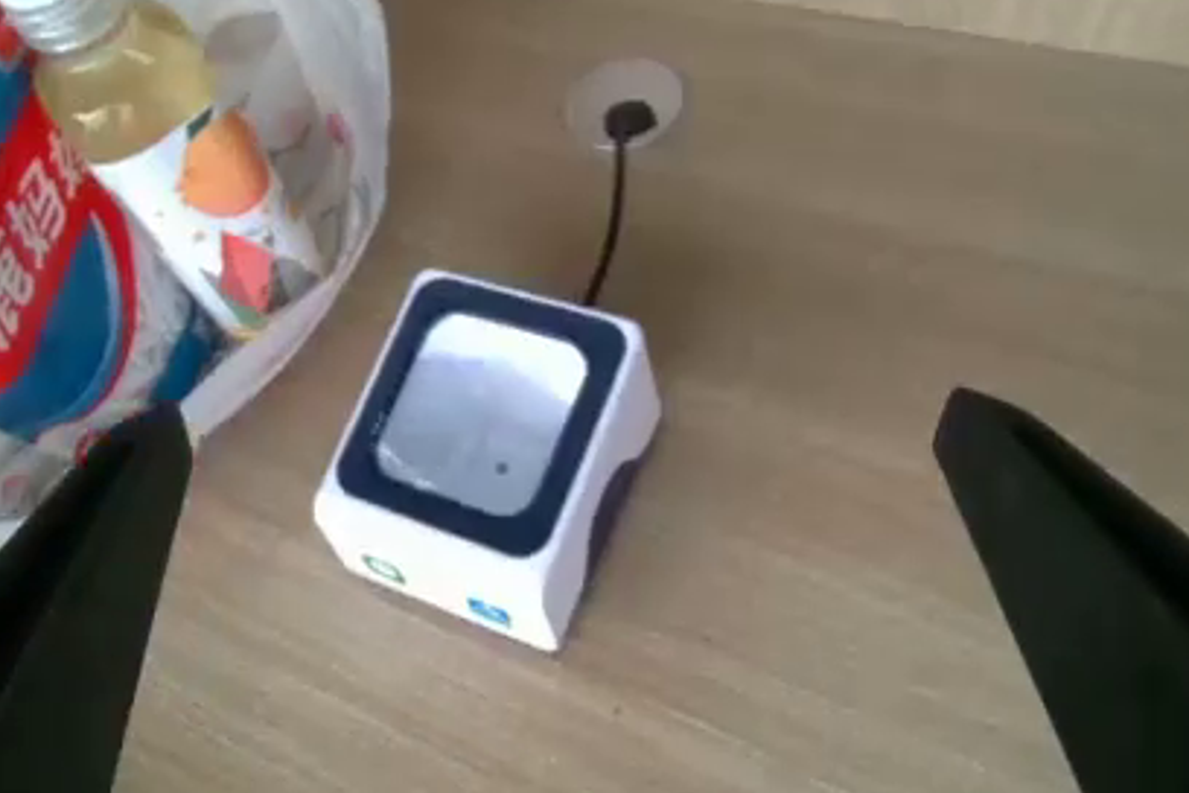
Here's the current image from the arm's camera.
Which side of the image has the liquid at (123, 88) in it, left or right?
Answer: left
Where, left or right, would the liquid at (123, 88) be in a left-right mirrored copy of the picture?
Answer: right
